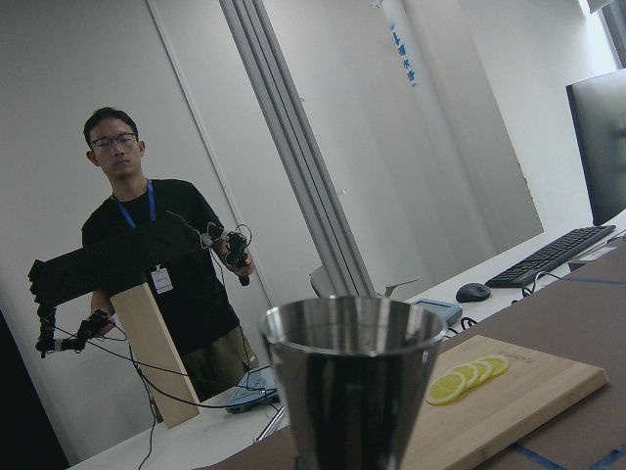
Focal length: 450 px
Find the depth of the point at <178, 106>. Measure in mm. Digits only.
2582
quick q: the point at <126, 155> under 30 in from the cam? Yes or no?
no
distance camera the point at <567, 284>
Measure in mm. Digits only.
834
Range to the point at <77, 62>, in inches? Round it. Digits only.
97
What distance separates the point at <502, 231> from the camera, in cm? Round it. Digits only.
258
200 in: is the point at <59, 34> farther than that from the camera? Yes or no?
no
